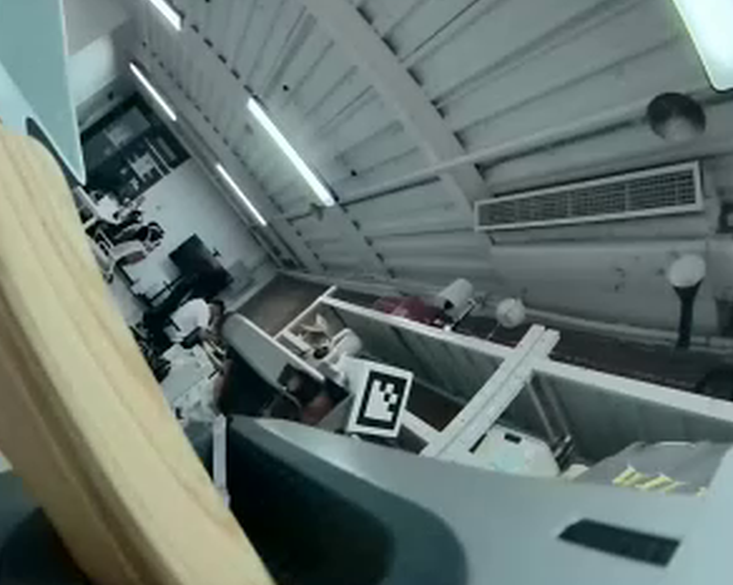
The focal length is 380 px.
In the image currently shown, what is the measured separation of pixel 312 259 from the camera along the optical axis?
5.045 meters

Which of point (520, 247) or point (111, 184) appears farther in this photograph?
point (111, 184)

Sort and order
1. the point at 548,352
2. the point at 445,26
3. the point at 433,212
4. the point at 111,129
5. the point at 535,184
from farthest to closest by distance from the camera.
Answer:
the point at 111,129
the point at 433,212
the point at 535,184
the point at 445,26
the point at 548,352

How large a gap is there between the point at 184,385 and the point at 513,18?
3.654m

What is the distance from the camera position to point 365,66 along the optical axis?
204.0 centimetres

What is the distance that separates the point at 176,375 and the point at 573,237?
3.248m

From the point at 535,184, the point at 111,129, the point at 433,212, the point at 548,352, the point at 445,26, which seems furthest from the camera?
the point at 111,129

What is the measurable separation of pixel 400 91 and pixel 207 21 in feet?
7.691

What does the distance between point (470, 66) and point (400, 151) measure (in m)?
0.972

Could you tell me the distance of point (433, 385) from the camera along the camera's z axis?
8.207 ft

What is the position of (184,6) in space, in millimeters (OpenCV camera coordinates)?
(-1621, -2940, 2895)

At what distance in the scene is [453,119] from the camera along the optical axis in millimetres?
2195

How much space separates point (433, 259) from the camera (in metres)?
3.537

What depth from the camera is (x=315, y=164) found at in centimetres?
372.8

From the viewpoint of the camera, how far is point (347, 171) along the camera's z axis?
3.440m

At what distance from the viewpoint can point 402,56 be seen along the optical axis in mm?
2039

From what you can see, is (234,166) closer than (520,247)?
No

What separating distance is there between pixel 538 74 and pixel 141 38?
488.3cm

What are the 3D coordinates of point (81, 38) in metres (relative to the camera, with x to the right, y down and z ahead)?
(-3.317, -3.248, 3.169)

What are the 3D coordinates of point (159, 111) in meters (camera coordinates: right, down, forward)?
(-2.606, -2.436, 4.132)

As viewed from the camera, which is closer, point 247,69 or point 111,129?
point 247,69

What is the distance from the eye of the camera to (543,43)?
1.499m

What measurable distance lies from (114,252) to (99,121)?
1968 millimetres
